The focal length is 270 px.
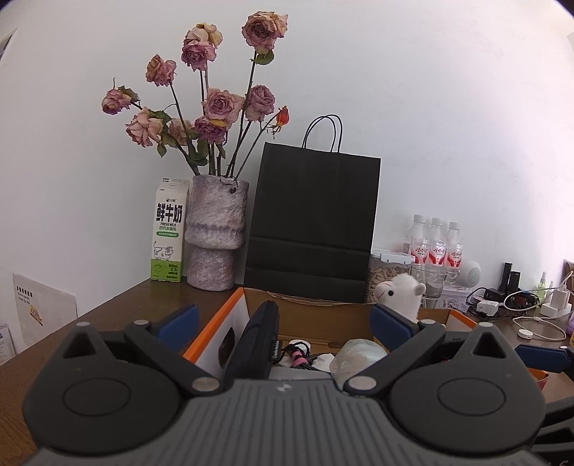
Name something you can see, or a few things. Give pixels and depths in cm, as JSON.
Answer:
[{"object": "case", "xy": [258, 344], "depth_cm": 21.0}, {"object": "milk carton", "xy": [168, 236], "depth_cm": 55.5}, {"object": "wad", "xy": [362, 355], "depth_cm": 19.9}, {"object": "black paper bag", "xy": [312, 222], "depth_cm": 54.3}]

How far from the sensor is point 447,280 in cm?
62.2

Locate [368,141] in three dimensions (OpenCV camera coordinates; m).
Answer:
(0.218, -0.255, 0.638)

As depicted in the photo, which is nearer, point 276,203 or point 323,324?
point 323,324

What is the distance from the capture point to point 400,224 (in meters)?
0.657

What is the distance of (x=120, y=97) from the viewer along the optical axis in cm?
42.4

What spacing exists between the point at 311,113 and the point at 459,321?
574 mm

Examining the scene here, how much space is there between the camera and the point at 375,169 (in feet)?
1.731

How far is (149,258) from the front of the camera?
653mm

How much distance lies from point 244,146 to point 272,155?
0.123 m

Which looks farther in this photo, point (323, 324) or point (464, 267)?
point (464, 267)

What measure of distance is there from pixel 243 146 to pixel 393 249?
0.463 metres

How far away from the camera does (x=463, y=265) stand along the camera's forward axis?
626mm

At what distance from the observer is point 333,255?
1.785 ft

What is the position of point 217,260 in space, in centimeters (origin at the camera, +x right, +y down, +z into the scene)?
(-14.2, 4.4, 55.3)

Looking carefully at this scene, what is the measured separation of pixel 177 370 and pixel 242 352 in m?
0.149

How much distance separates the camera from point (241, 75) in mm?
616

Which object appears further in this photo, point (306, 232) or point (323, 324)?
point (306, 232)
